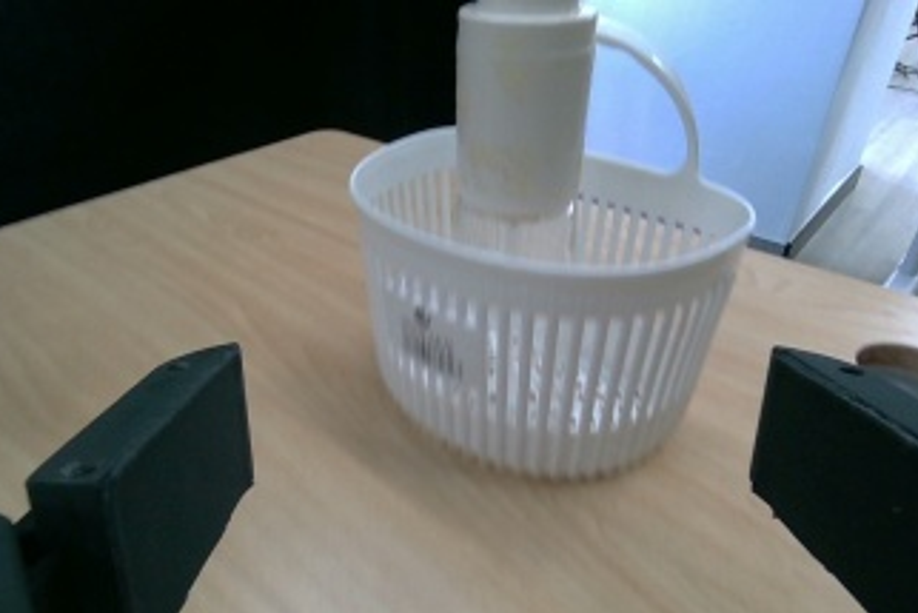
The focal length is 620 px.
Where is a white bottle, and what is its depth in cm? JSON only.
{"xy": [525, 41], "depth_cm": 19.3}
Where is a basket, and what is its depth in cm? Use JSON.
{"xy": [543, 352], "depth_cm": 21.3}
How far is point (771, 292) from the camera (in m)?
0.373
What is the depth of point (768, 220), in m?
1.626
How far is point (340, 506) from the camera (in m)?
0.246
